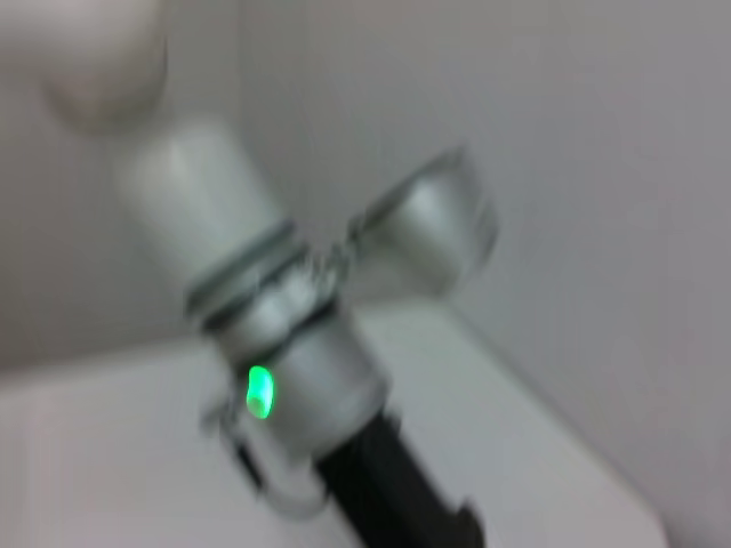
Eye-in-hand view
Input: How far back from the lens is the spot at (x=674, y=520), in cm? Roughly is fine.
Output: Around 61 cm
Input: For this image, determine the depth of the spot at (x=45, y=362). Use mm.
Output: Around 1536 mm
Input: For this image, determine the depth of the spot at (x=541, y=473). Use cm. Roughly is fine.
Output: Around 65 cm
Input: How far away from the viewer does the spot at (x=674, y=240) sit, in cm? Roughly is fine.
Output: Around 56 cm
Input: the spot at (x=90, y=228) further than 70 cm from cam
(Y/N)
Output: Y
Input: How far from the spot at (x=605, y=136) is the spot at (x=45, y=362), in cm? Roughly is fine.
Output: Around 134 cm
